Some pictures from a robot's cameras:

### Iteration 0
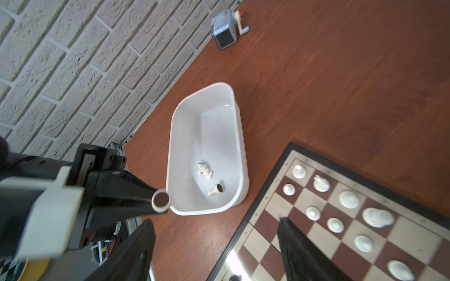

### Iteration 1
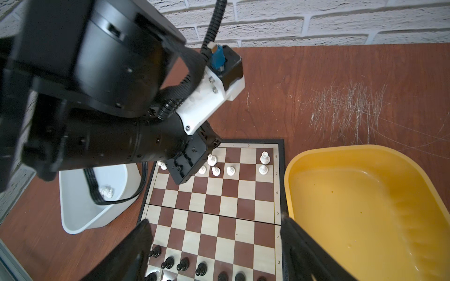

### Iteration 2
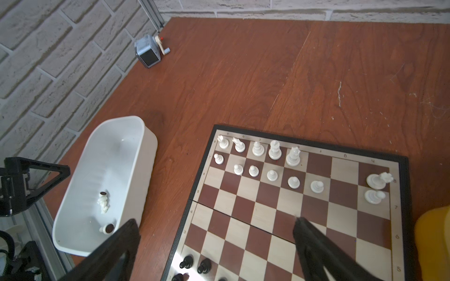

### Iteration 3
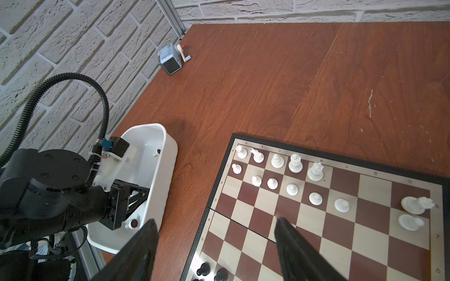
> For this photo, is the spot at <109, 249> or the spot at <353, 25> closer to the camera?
the spot at <109, 249>
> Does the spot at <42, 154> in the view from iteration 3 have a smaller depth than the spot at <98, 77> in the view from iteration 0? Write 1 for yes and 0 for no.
1
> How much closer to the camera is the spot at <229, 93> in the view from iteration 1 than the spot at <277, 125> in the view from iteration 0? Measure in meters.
0.136 m
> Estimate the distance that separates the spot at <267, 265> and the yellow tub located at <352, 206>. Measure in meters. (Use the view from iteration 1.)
0.160 m
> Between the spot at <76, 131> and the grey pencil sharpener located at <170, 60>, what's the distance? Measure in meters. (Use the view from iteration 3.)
0.404 m
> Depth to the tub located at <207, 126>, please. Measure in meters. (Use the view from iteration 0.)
0.408 m
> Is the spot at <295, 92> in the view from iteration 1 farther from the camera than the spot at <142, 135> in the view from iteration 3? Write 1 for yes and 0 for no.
0
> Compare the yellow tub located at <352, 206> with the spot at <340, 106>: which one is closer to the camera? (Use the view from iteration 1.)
the yellow tub located at <352, 206>
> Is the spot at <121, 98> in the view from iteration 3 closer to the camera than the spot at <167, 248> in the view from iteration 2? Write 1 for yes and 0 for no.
0
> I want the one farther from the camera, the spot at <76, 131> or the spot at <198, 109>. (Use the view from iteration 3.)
the spot at <76, 131>
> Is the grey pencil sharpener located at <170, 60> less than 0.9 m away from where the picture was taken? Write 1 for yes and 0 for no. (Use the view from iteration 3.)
1
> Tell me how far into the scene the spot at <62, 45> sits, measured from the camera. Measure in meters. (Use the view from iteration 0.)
0.413 m
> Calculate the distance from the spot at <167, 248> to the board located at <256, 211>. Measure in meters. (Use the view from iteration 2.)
0.169 m
